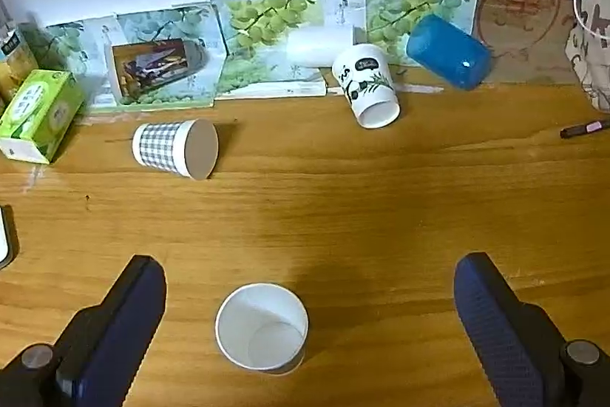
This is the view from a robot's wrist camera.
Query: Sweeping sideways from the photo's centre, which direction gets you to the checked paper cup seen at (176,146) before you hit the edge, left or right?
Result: left
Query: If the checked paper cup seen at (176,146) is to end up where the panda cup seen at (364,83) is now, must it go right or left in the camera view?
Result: right
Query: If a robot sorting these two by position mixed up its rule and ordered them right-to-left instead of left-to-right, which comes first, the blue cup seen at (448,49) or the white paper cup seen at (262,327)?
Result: the blue cup
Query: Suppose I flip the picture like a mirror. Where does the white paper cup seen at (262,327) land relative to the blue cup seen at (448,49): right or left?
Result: right
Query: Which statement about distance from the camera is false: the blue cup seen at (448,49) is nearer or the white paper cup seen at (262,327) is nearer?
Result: the blue cup is nearer
